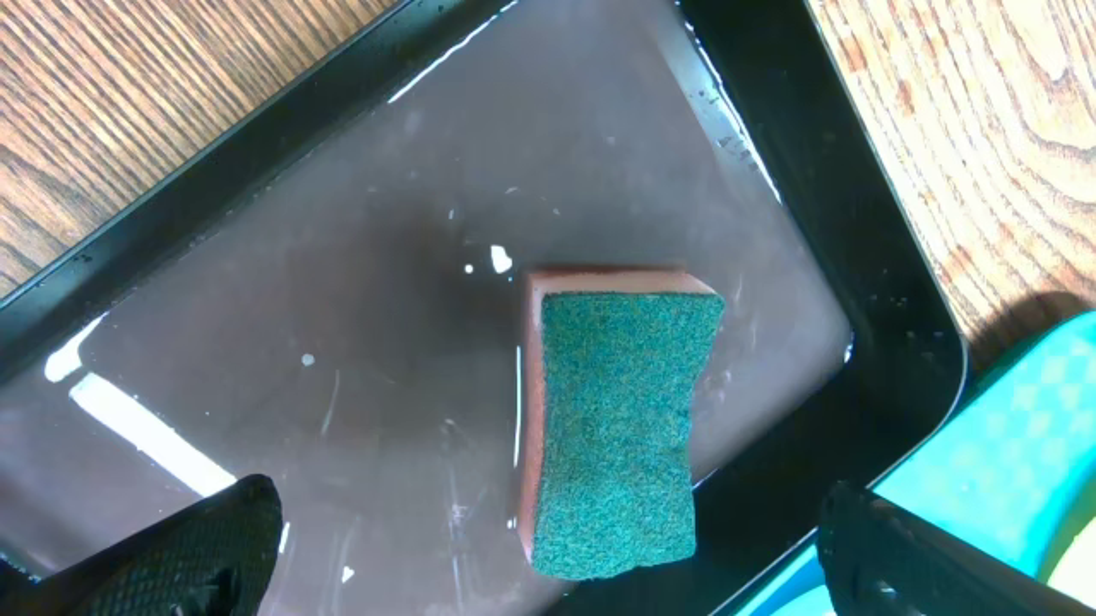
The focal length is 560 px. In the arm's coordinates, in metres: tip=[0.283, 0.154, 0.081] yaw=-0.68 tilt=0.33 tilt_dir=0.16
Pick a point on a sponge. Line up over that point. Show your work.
Sponge: at (622, 325)
Spot straight below the gripper: (484, 357)
Offset right in the image ≈ 0.036 m
Offset up in the image ≈ 0.016 m
Image right, in the arm's axes = (cos(yaw), sin(yaw)) = (cos(-0.68), sin(-0.68)) = (0.778, -0.629)
Image up, in the arm's axes = (-sin(yaw), cos(yaw)) = (0.629, 0.778)
Move = offset right × image right + offset up × image up = 0.036 × (0.778, -0.629) + 0.016 × (0.629, 0.778) = (0.038, -0.010) m
New position = tip + move = (0.283, 0.154) + (0.038, -0.010) = (0.321, 0.144) m
Length of the move = √(0.038² + (-0.010)²) = 0.039 m
Already lined up (within 0.02 m)? 0.039 ≥ 0.02, so no
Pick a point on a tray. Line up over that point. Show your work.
Tray: at (881, 404)
Spot straight below the gripper: (484, 357)
Offset right in the image ≈ 0.135 m
Offset up in the image ≈ -0.018 m
Image right, in the arm's axes = (cos(yaw), sin(yaw)) = (cos(-0.68), sin(-0.68)) = (0.778, -0.629)
Image up, in the arm's axes = (-sin(yaw), cos(yaw)) = (0.629, 0.778)
Move = offset right × image right + offset up × image up = 0.135 × (0.778, -0.629) + (-0.018) × (0.629, 0.778) = (0.094, -0.099) m
New position = tip + move = (0.283, 0.154) + (0.094, -0.099) = (0.377, 0.055) m
Length of the move = √(0.094² + (-0.099)²) = 0.137 m
Already lined up (within 0.02 m)? 0.137 ≥ 0.02, so no
